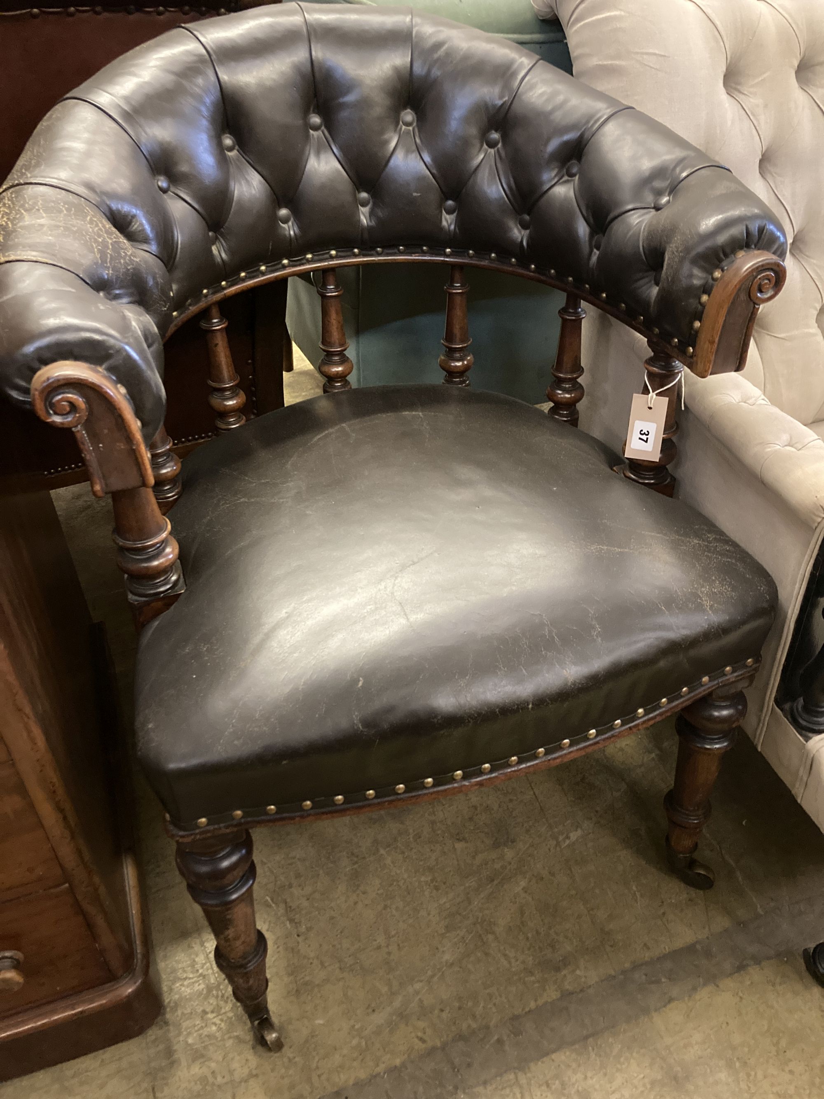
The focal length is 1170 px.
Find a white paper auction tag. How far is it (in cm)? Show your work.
Location: (646, 427)
Edges: (642, 458), (647, 394)
Span in pixels = √((647 − 642)² + (458 − 394)²) = 64 px
True span ≈ 6.7 cm
Distance = focal length × true span ÷ span in pixels = 1170 × 6.7 ÷ 64 = 122.5 cm
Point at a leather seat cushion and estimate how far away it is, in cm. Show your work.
Location: (417, 601)
Edges: (141, 654), (734, 544)
Span in pixels = √((734 − 141)² + (654 − 544)²) = 603 px
True span ≈ 54.5 cm
Distance = focal length × true span ÷ span in pixels = 1170 × 54.5 ÷ 603 = 105.7 cm
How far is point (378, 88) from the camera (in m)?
1.242
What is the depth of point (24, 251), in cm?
92.6
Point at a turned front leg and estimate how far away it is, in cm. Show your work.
Location: (232, 921)
Edges: (210, 840), (274, 1050)
Span in pixels = √((274 − 210)² + (1050 − 840)²) = 220 px
True span ≈ 20.4 cm
Distance = focal length × true span ÷ span in pixels = 1170 × 20.4 ÷ 220 = 108.5 cm
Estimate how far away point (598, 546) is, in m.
1.102
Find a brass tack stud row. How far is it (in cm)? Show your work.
Location: (486, 767)
Edges: (165, 816), (754, 661)
Span in pixels = √((754 − 165)² + (816 − 661)²) = 609 px
True span ≈ 55.8 cm
Distance = focal length × true span ÷ span in pixels = 1170 × 55.8 ÷ 609 = 107.2 cm
